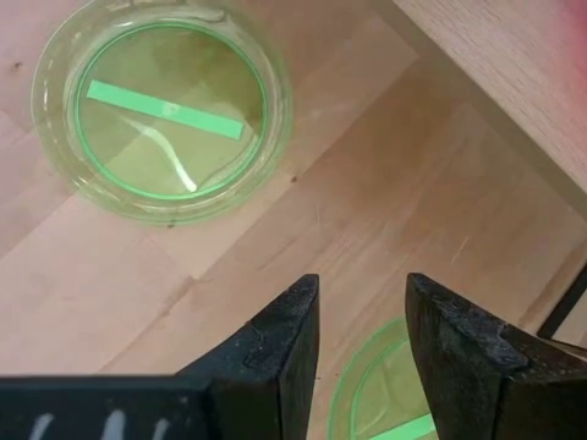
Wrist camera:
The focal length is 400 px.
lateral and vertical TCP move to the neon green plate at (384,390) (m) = right: 0.022, down: 0.143
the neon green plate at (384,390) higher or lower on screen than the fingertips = lower
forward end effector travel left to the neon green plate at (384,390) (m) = 0.117
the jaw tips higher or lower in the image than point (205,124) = lower
